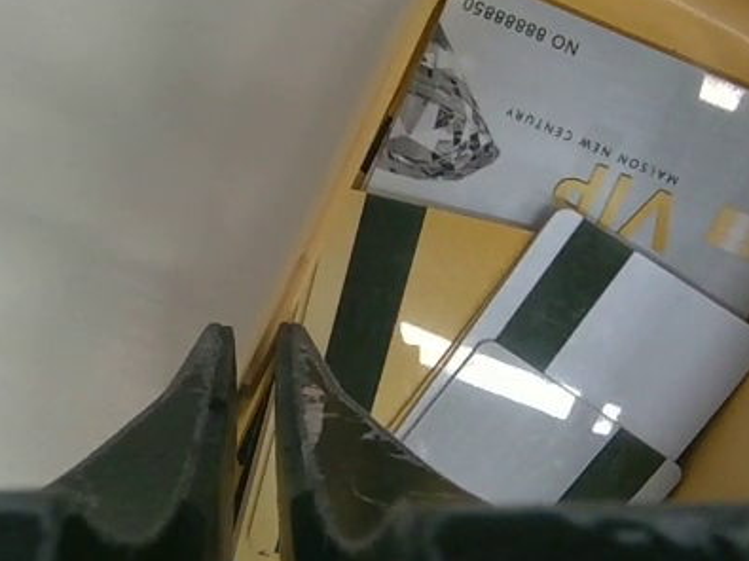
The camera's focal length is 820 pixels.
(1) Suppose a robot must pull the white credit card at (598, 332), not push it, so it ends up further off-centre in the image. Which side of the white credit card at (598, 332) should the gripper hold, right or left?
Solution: Right.
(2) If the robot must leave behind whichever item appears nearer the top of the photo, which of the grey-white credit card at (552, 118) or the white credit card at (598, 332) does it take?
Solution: The white credit card.
